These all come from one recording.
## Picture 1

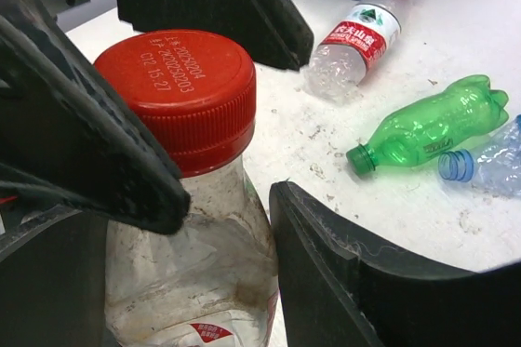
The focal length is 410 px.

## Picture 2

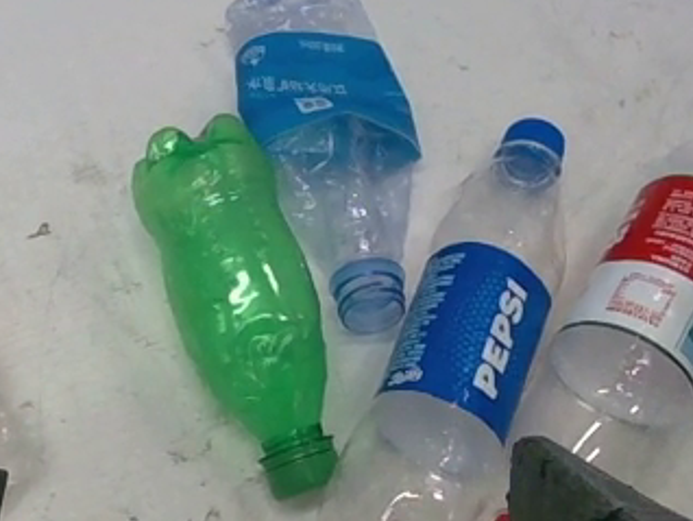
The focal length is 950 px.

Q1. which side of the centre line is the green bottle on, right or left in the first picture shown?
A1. Right.

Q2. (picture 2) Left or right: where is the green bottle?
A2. Left.

